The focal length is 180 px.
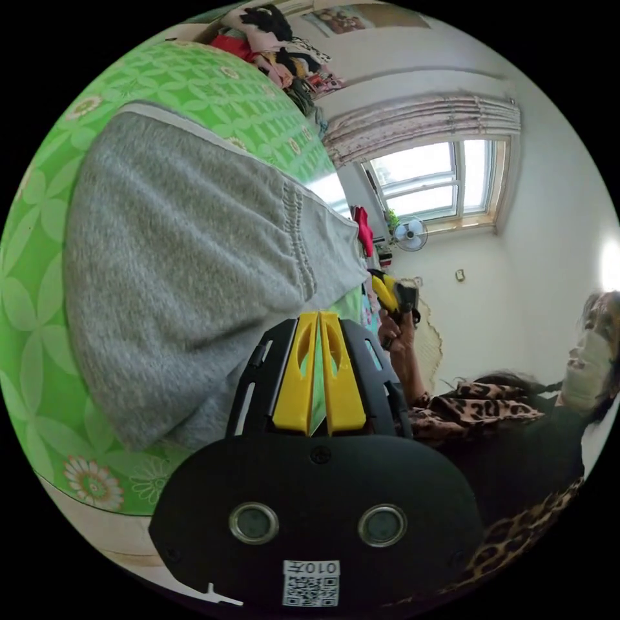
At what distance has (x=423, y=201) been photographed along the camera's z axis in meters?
2.648

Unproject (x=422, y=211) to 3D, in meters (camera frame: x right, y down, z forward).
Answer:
(2.199, -2.148, 2.886)

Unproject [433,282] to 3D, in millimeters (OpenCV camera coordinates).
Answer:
(2301, -677, 2972)

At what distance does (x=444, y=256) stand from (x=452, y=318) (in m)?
1.274

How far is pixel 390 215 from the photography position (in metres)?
2.701

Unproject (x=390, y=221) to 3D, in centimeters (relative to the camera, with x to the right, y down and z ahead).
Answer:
(137.3, -170.6, 278.1)

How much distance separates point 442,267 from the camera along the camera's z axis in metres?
2.918

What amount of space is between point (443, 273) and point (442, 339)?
1.264 metres

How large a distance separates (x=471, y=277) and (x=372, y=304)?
232.6 cm

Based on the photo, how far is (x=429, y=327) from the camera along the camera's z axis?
9.229ft

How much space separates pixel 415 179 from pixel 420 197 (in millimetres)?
404

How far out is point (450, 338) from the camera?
8.626 ft

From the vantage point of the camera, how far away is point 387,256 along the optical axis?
353.5 centimetres

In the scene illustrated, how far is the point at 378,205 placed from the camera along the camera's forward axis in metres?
2.485

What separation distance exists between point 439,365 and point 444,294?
1284mm

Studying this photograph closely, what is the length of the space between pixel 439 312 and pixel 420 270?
900 millimetres

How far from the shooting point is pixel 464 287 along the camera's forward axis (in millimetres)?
2625

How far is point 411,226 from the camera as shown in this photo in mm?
2400
